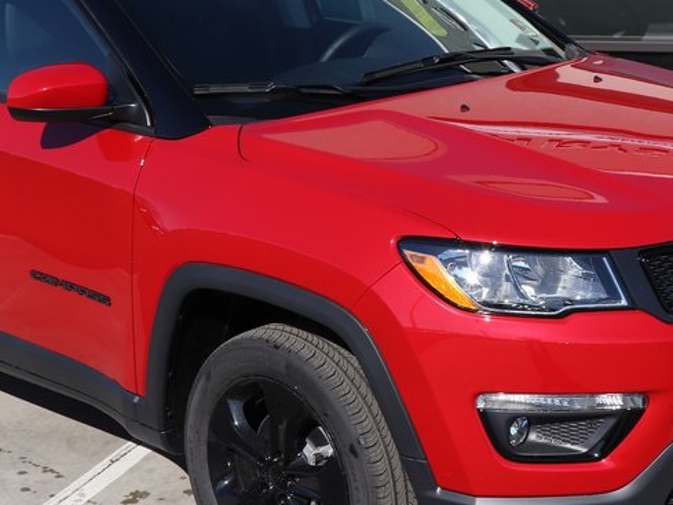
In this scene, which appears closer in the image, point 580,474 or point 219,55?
point 580,474

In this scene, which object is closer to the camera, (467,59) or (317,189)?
(317,189)

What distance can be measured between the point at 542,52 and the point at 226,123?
1.38 meters

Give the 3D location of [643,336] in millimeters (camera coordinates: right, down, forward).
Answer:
(650, 177, 3275)

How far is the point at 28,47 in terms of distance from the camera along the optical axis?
4.43 m

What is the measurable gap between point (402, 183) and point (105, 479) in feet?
5.73

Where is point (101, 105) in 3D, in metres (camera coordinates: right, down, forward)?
(-0.62, -0.39, 3.97)

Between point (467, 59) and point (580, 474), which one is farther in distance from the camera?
point (467, 59)

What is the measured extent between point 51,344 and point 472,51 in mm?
1538

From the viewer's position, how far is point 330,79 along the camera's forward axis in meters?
4.28

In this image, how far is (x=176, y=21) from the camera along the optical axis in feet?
13.9

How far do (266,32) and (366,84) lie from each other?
35 centimetres

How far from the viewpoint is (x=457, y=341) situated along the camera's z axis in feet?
10.8

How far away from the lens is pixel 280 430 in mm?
3738

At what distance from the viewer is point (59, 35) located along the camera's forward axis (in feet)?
14.2

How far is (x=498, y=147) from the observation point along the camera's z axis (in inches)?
145

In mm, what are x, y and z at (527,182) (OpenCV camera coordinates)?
(434, -160, 3483)

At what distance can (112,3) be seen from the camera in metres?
4.18

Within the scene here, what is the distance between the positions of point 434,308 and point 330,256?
29 centimetres

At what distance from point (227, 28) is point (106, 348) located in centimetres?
97

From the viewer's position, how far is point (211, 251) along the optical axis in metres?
3.73
